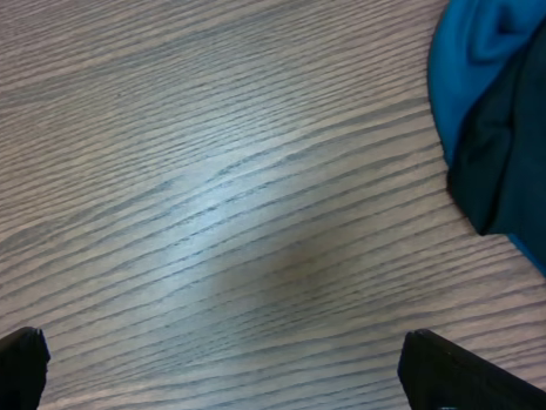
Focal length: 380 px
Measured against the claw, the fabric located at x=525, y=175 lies right.
